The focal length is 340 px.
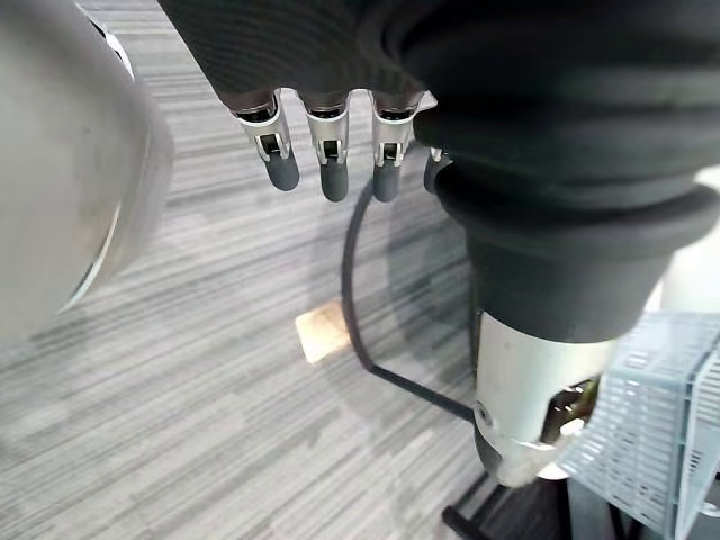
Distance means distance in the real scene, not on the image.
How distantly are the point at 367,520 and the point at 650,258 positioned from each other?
994 millimetres

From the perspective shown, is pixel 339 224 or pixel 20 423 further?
pixel 339 224

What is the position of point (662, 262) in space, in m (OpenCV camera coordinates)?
(0.055, -0.003, 0.065)

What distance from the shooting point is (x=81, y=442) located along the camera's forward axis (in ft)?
1.657

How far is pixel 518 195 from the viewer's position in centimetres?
6.3

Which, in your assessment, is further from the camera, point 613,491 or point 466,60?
point 613,491

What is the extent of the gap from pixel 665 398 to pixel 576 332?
0.493 m

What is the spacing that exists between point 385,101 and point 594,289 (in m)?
0.095

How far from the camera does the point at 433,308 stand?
0.943 metres

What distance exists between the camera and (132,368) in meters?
0.541

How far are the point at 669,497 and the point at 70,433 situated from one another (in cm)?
84.0

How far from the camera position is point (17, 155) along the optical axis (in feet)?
0.429

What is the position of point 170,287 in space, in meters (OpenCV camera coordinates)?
(-0.329, 0.012, 0.565)

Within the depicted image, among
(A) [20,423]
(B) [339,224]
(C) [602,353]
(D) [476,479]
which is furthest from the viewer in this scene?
(D) [476,479]

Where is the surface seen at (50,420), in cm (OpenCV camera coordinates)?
(-45.5, 19.9, 48.3)

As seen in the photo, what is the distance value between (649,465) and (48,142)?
2.236 feet

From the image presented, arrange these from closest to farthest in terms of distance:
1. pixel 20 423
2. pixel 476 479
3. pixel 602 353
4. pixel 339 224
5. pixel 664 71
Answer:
pixel 664 71
pixel 602 353
pixel 20 423
pixel 339 224
pixel 476 479

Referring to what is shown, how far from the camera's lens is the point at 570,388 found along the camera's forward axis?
0.083 meters

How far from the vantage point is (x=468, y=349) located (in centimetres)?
105.4

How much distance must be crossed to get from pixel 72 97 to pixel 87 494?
614 mm

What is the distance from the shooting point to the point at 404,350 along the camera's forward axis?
2.908 feet

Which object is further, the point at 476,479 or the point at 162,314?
the point at 476,479

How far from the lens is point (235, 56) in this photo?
8.3cm
